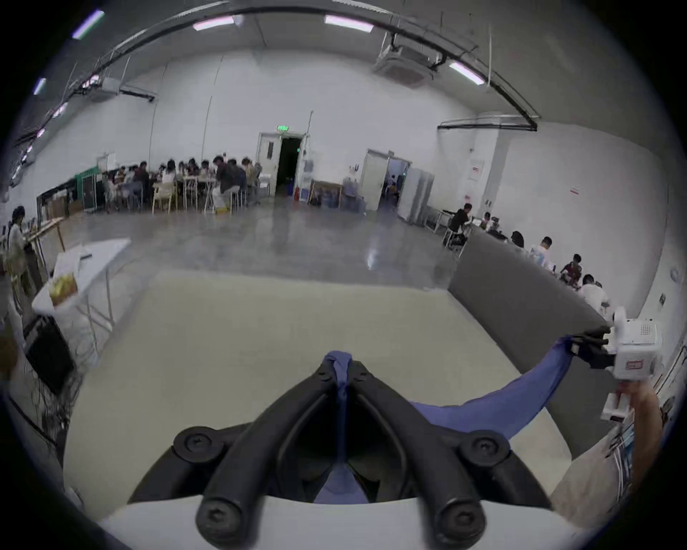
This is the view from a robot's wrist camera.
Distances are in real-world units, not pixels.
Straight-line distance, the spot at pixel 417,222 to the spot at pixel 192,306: 702 cm.
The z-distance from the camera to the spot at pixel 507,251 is 92 cm.
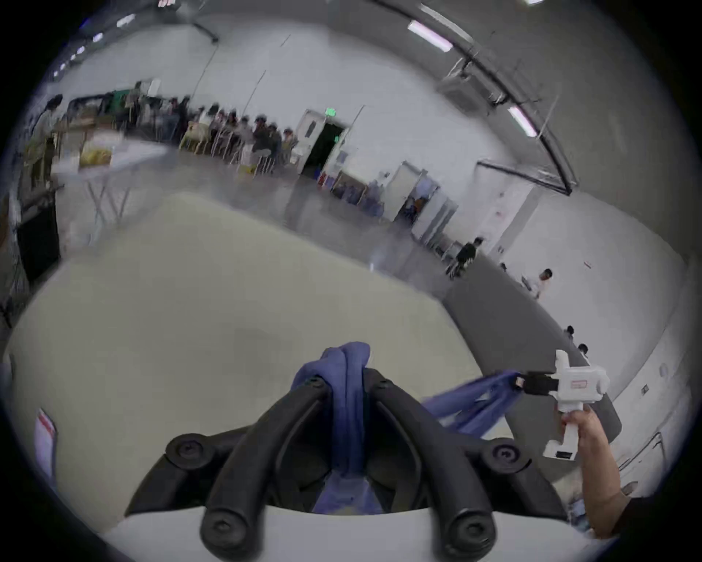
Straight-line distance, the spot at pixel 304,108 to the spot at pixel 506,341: 739 cm.
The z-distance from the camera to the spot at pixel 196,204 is 89 cm.
